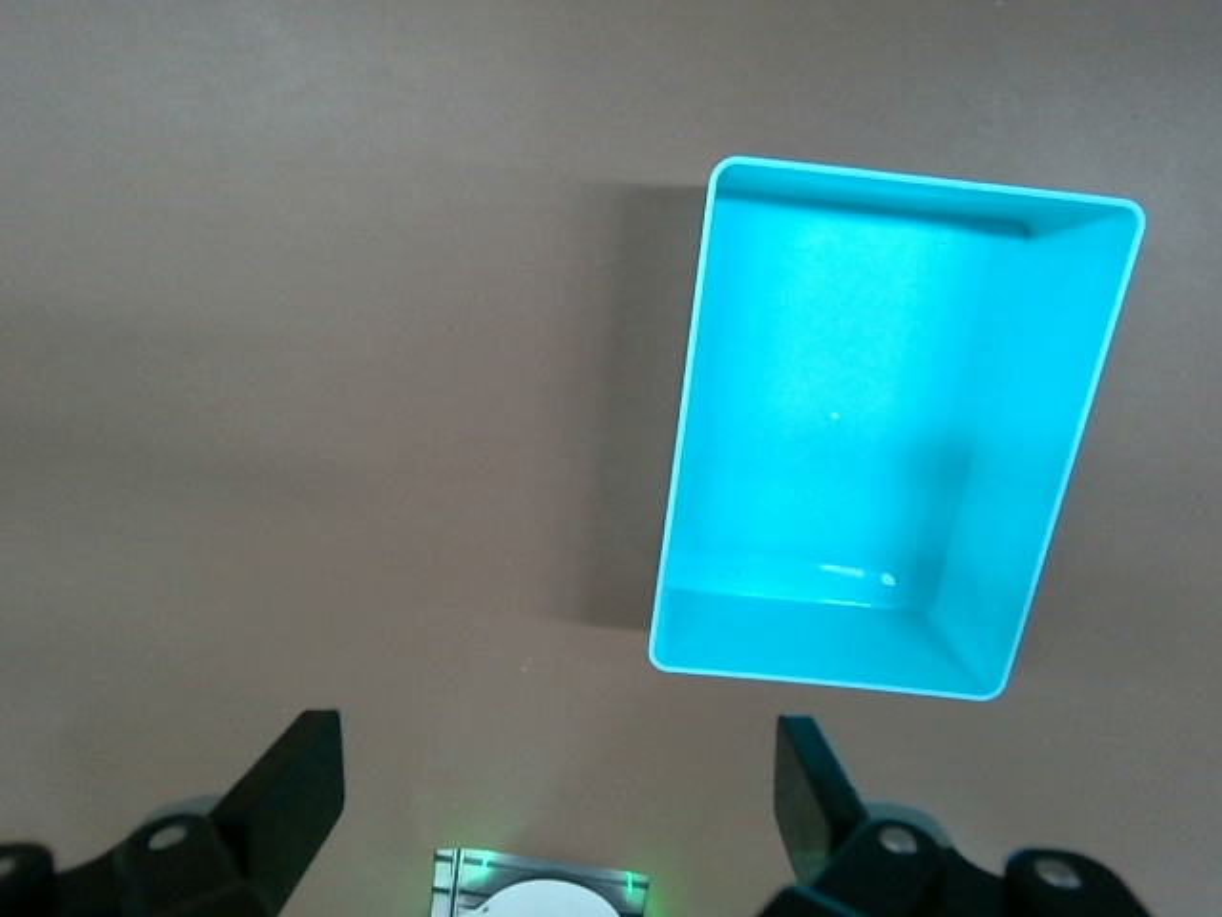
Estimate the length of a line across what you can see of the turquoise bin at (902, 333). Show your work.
Physical size ≈ 25.1 cm
Opposite edges: (680, 407), (1073, 458)
Size in pixels = √((1073 − 680)² + (458 − 407)²) = 396 px
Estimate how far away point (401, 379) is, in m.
0.54
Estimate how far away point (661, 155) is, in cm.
49.1
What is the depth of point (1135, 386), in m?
0.53
